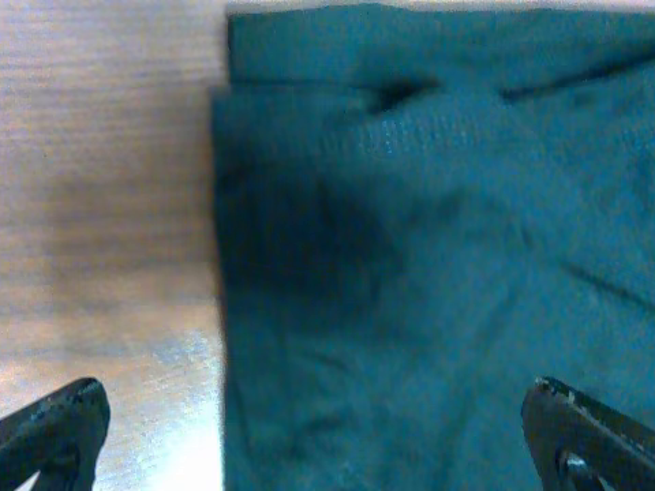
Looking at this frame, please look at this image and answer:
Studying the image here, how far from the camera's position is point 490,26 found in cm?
24.1

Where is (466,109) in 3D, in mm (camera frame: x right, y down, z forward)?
(69, -67, 221)

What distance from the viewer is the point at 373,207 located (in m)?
0.203

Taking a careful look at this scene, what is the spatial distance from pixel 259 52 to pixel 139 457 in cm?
17.5

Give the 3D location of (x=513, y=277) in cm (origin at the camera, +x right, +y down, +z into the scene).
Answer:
(9.1, 1.6, 21.7)

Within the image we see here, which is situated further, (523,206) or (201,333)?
(523,206)

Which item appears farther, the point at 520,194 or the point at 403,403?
the point at 520,194

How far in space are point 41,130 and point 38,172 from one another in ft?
0.057

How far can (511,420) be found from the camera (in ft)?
0.669

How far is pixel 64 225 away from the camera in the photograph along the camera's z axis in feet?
0.546

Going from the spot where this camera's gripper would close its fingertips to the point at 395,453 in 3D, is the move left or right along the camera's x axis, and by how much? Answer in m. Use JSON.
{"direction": "right", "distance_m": 0.031}

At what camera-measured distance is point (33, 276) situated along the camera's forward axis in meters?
0.160

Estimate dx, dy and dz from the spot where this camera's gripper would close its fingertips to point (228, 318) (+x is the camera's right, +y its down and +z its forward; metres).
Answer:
(-0.037, -0.005, 0.083)

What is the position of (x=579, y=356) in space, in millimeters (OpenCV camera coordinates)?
(125, 55, 221)

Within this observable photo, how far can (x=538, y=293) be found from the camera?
21.9cm

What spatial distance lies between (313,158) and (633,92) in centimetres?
19.9

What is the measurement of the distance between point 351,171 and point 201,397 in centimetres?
11.5

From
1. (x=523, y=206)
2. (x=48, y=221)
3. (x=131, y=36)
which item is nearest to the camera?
(x=48, y=221)

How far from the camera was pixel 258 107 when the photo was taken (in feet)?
0.641

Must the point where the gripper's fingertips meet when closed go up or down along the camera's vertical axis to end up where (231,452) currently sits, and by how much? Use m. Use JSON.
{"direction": "down", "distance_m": 0.046}

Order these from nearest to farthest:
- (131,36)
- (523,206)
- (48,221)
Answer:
(48,221) < (131,36) < (523,206)

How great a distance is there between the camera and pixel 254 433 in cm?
17.3

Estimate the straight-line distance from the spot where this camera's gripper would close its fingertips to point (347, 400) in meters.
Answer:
0.094

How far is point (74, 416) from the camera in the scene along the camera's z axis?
0.082m

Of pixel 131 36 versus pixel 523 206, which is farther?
pixel 523 206

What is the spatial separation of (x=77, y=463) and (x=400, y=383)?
136mm

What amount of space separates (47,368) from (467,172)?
196 millimetres
